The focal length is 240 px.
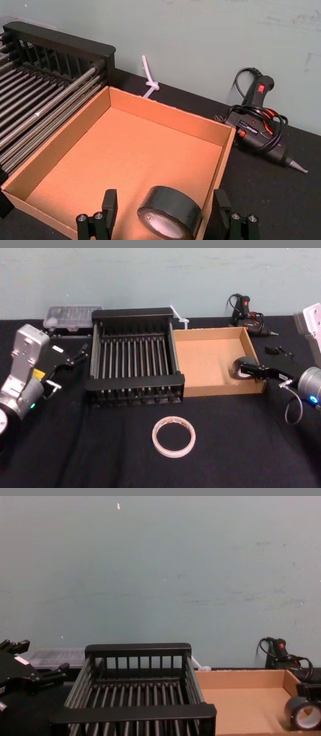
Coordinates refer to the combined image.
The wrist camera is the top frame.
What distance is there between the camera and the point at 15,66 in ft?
1.41

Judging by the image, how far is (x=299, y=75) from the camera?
1.139 feet

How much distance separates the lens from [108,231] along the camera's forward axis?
149mm

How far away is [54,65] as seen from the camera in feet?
1.42

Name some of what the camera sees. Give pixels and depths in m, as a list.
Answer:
- silver tape (170, 213): 0.200 m

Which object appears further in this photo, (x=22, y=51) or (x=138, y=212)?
(x=22, y=51)

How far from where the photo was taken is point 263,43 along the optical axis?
341 mm

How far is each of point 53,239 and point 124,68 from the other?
0.34 metres

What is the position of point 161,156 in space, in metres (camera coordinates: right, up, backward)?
(0.001, -0.050, -0.321)

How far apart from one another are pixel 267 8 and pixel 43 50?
365mm

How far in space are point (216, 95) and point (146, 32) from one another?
0.538ft

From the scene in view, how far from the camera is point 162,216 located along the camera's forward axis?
8.21 inches

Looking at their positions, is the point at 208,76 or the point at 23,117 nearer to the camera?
the point at 23,117

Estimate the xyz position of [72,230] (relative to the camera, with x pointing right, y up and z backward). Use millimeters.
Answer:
(-81, -101, -211)

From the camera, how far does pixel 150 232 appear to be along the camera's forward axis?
24.6cm

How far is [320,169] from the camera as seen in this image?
0.32 meters

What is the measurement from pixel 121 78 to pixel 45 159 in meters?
0.23

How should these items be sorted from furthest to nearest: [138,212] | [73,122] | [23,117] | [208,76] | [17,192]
[208,76] → [23,117] → [73,122] → [17,192] → [138,212]
